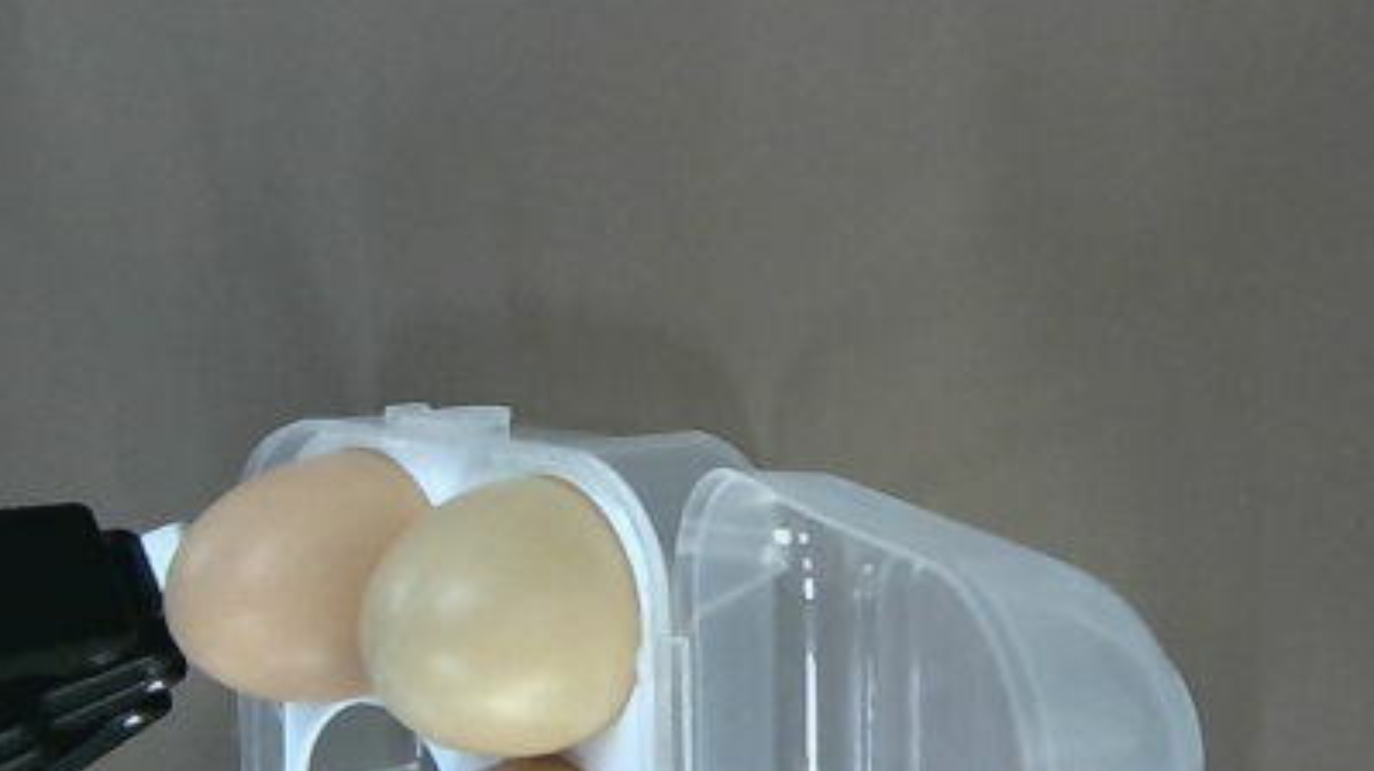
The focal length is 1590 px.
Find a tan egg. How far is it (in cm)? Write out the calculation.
Position in the image: (273, 566)
Edge pixels: (247, 693), (328, 456)
Span in the image = √((328 - 247)² + (693 - 456)²) = 250 px
Real span ≈ 4.1 cm
Depth = focal length · real span / span in the image = 1590 · 4.1 / 250 = 26.1 cm
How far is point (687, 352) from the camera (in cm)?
28.2
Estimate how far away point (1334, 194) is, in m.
0.21
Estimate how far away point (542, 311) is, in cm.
30.3
